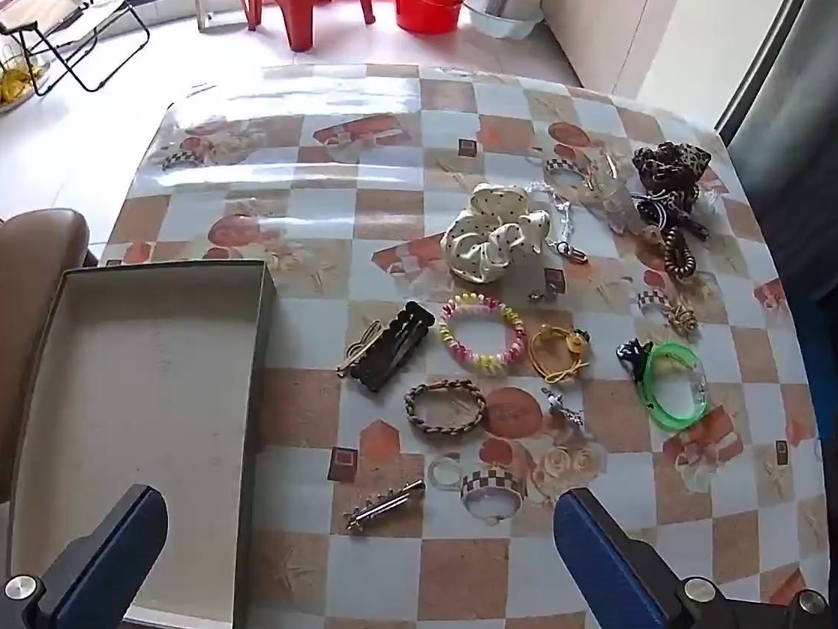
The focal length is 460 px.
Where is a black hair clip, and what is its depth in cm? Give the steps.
Pixel: (383, 349)
Opposite edges: (356, 378), (422, 307)
Apparent span = √((422 - 356)² + (378 - 307)²) = 97 px
Physical span ≈ 7.9 cm
Distance = focal length · physical span / apparent span = 460 · 7.9 / 97 = 37.5 cm
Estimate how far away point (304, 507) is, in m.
0.325
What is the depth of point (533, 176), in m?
0.438
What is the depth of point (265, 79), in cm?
50.8
